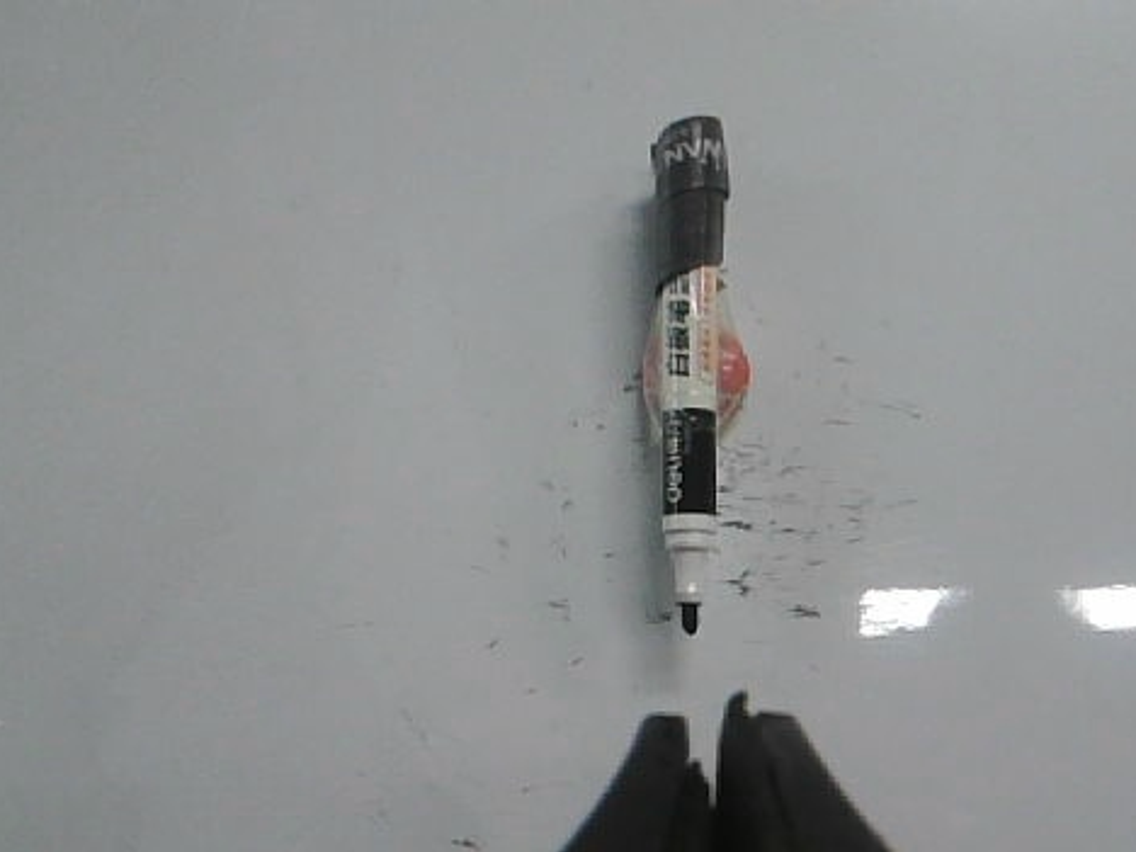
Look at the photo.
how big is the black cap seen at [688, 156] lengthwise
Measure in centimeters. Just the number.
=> 3.9
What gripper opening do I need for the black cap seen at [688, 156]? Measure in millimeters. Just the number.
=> 18
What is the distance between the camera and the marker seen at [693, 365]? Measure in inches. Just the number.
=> 12.3
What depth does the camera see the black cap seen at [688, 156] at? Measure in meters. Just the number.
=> 0.316
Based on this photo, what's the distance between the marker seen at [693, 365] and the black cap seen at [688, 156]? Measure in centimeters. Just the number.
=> 5.6
